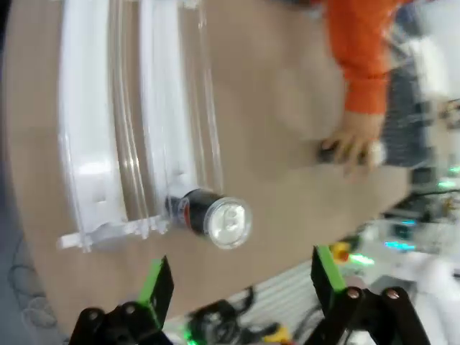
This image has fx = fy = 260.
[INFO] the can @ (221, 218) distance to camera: 27.0 cm
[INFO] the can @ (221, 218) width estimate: 4.9 cm
